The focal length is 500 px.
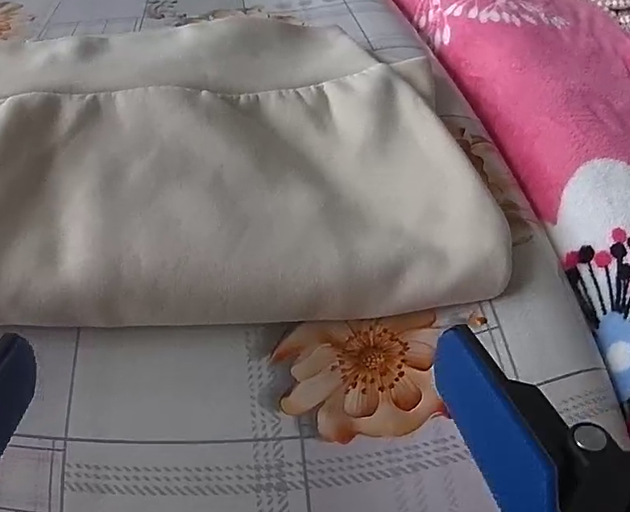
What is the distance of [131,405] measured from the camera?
0.675ft

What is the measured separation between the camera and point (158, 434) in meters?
0.200

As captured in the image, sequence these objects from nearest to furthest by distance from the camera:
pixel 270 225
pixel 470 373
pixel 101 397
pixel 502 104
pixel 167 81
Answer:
pixel 470 373, pixel 101 397, pixel 270 225, pixel 167 81, pixel 502 104

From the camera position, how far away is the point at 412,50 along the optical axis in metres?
0.394

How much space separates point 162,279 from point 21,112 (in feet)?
0.456

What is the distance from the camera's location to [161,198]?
0.234 meters

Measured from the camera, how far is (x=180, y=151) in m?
0.256

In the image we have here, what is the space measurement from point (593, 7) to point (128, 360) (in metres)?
0.676

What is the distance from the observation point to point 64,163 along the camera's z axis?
234 mm

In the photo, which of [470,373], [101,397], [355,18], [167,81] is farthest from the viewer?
[355,18]

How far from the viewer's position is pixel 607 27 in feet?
1.626

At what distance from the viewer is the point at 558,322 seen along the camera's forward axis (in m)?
0.233

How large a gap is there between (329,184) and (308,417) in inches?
4.92

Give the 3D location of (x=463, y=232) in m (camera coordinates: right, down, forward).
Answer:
(0.076, -0.010, 0.245)

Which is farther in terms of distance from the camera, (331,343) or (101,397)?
(331,343)

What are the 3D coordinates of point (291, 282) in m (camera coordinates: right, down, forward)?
(-0.010, 0.012, 0.223)

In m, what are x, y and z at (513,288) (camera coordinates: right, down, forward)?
(0.105, 0.019, 0.246)

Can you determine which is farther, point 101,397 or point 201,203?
point 201,203

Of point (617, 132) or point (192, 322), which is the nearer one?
point (192, 322)

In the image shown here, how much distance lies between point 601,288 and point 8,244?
0.310 metres

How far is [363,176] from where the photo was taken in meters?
0.276

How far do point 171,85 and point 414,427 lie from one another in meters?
0.244

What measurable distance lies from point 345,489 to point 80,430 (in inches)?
4.61
